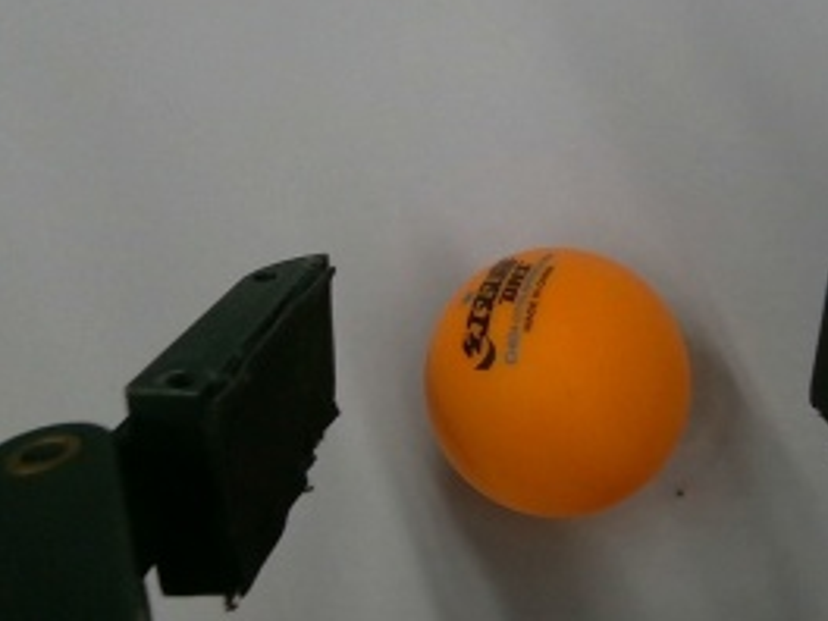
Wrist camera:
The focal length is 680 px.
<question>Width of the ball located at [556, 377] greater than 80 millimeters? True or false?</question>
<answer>False</answer>
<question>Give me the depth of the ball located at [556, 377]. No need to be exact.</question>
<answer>The ball located at [556, 377] appears at a camera distance of 0.09 meters.</answer>
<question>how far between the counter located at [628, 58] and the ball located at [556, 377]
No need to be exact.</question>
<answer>The distance separating the counter located at [628, 58] and the ball located at [556, 377] is roughly 0.08 meters.</answer>
